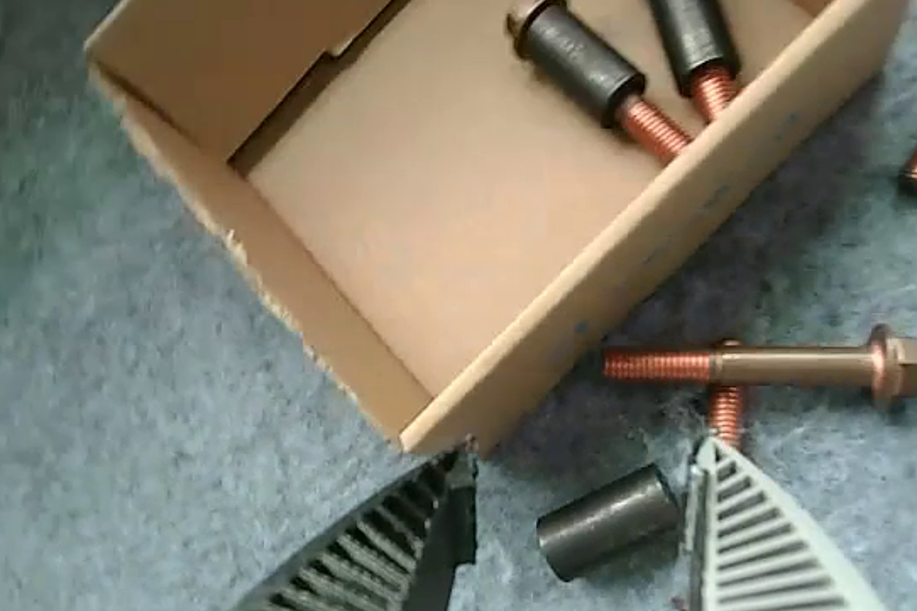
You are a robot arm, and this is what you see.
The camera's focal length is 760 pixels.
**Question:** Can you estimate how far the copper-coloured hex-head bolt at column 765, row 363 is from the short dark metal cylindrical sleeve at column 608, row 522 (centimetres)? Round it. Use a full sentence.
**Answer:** As the crow flies, the short dark metal cylindrical sleeve at column 608, row 522 to the copper-coloured hex-head bolt at column 765, row 363 is 5 cm.

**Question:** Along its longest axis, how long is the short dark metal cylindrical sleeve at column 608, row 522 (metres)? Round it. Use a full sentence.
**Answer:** The maximum extent of the short dark metal cylindrical sleeve at column 608, row 522 is roughly 0.04 m.

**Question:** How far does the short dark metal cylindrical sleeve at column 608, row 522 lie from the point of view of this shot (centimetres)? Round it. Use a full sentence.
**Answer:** The short dark metal cylindrical sleeve at column 608, row 522 lies at roughly 19 cm from the camera.

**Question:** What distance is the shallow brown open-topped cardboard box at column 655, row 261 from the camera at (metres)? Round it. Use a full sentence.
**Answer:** Looking through the camera, the shallow brown open-topped cardboard box at column 655, row 261 is about 0.19 m away.

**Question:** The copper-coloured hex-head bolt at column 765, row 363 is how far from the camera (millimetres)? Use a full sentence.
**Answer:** The camera is separated from the copper-coloured hex-head bolt at column 765, row 363 by 187 mm.

